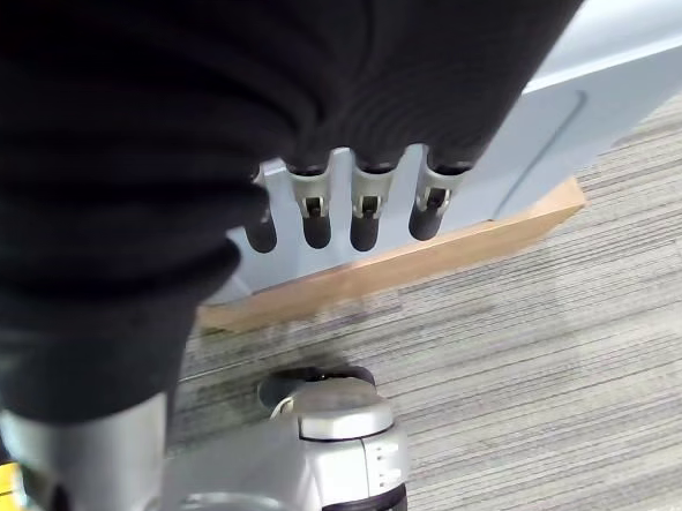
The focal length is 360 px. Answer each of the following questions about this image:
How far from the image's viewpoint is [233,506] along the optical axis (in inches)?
8.04

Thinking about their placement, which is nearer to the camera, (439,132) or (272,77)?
(272,77)

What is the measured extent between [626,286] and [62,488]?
77.6cm

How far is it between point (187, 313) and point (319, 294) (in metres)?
0.48

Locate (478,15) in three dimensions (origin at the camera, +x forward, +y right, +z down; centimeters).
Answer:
(6.5, 2.3, -4.0)

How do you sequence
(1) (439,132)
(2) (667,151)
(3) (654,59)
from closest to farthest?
(1) (439,132) → (3) (654,59) → (2) (667,151)

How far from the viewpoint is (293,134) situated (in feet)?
0.25

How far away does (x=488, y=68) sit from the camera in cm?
7.9

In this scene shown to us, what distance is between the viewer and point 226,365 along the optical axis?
60.7 cm

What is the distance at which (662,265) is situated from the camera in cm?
64.8

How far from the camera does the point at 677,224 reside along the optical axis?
0.67m

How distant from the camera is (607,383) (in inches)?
23.61

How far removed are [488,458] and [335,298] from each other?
34.2 cm

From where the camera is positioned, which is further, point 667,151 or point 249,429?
point 667,151

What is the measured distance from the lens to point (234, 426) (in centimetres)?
58.1

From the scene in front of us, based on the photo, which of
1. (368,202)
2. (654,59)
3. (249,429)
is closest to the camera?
(368,202)

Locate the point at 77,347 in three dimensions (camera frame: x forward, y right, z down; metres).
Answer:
(0.059, -0.045, 0.016)

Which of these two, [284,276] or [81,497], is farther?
[284,276]

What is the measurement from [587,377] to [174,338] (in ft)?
2.30

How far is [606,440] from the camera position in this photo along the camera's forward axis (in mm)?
576

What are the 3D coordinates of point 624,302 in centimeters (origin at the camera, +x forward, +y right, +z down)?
(63.4, 46.3, 7.9)

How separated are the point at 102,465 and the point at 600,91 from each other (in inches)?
12.59

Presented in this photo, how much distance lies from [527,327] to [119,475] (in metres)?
0.66
